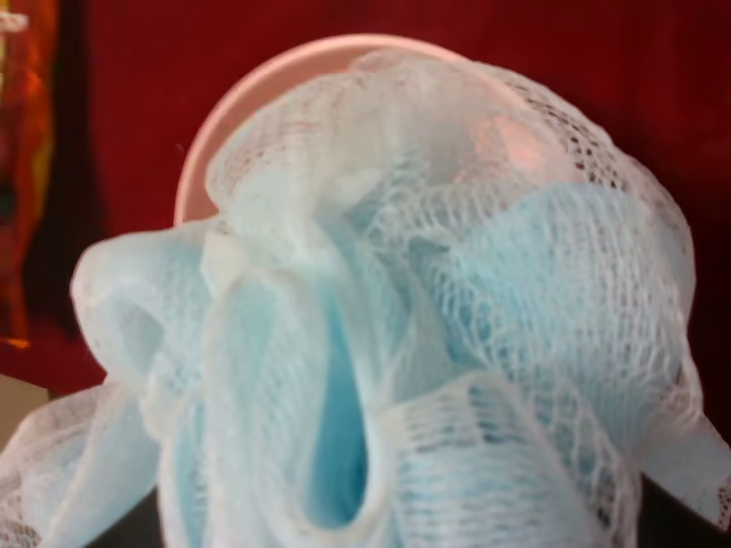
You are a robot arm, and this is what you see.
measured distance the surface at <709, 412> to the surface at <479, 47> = 6.7 inches
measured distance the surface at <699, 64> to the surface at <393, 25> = 4.5 inches
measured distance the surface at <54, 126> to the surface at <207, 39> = 3.8 inches
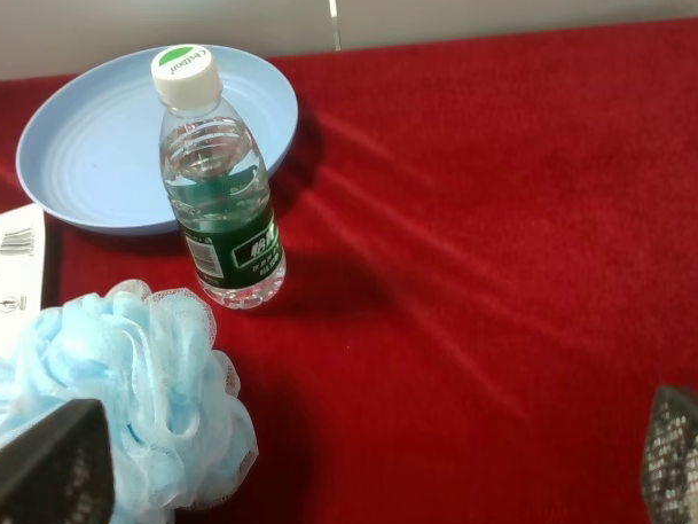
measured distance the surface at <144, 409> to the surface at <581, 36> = 20.5 inches
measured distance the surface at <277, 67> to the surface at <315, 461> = 15.4 inches
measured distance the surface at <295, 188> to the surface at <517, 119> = 7.6 inches
